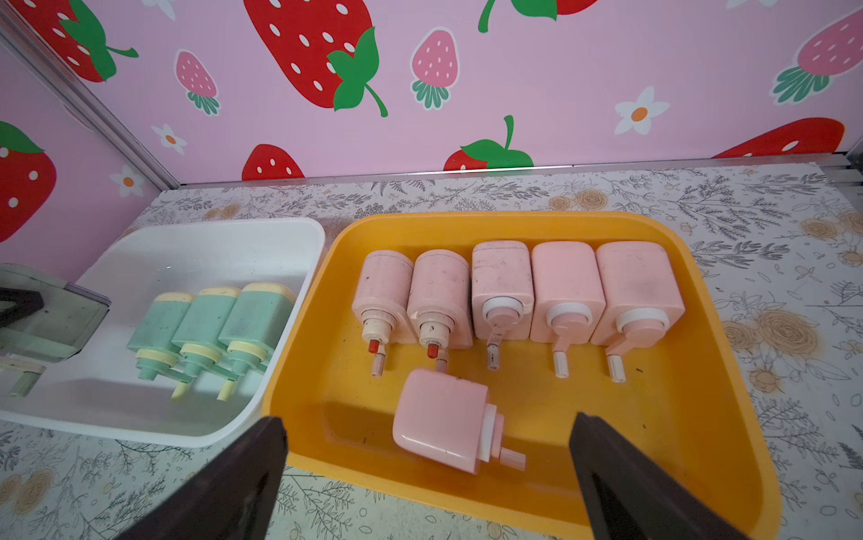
Along the approach vector, what's the offset from the TCP to the loose pink sharpener at (444, 411)? Answer in a sentence.
The forward distance from the fingertips along the approach axis to the loose pink sharpener at (444, 411) is 0.087 metres.
